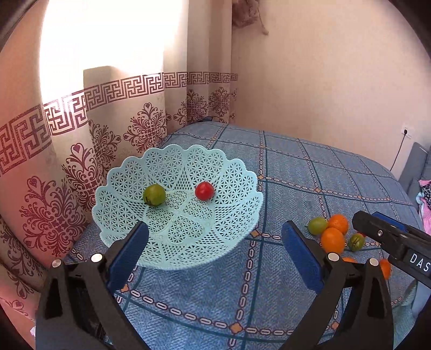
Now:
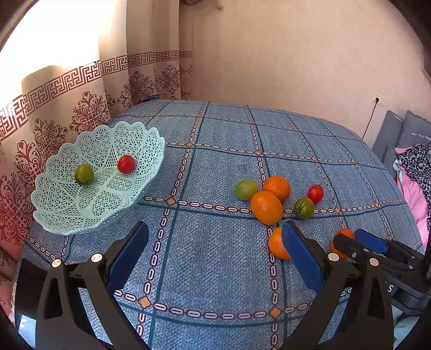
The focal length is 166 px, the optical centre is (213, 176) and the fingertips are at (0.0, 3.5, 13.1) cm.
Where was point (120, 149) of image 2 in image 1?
[193, 173]
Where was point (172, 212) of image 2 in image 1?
[257, 243]
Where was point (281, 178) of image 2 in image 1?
[342, 216]
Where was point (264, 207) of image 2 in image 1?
[333, 242]
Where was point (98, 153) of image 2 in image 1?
[167, 173]
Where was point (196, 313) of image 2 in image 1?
[280, 332]
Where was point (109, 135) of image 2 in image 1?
[181, 157]
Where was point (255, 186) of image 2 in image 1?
[325, 223]
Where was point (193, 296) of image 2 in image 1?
[279, 318]
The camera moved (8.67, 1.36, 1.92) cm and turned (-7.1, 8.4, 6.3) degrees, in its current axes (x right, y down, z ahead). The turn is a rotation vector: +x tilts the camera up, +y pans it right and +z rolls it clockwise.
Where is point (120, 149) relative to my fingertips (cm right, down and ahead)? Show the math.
In image 1: (193, 173)
Lens distortion: too large to triangulate
Depth ≈ 25.6 cm
Right of the camera ≈ -16.4 cm
Down from the camera ≈ -4.8 cm
Offset = (right, down, depth) - fingertips = (-16.4, -4.8, 25.6) - (0.0, 3.5, 13.1) = (-16.4, -8.3, 12.5) cm
Between the fingers? no
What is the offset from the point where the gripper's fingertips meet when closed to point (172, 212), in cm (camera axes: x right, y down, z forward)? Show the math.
In image 1: (257, 243)
Lens distortion: too large to triangulate
Depth ≈ 19.8 cm
Right of the camera ≈ -5.1 cm
Down from the camera ≈ 4.4 cm
Offset = (right, down, depth) - fingertips = (-5.1, 4.4, 19.8) - (0.0, 3.5, 13.1) = (-5.1, 0.9, 6.7) cm
Between the fingers? no
